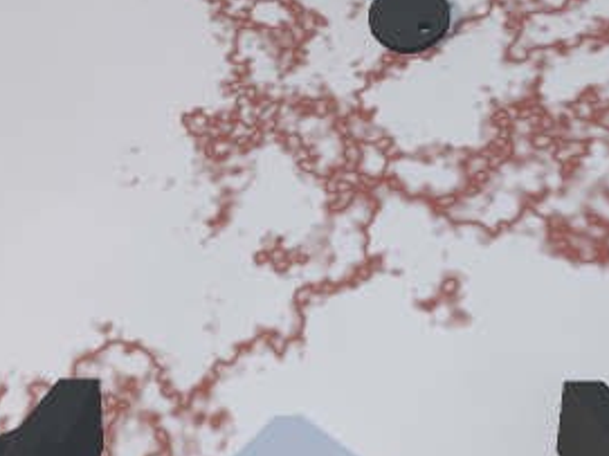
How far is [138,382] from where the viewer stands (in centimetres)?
19.1

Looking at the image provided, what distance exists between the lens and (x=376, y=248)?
0.637 feet

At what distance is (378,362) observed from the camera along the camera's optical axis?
183mm

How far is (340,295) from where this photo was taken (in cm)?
19.1

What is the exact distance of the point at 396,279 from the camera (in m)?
0.19

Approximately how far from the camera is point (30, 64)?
238mm

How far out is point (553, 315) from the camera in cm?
18.0

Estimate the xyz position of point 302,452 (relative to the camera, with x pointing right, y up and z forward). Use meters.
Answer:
(-0.001, -0.054, 0.178)

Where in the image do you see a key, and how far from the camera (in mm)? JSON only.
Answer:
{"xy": [398, 10], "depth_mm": 218}

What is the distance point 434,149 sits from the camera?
0.20 m
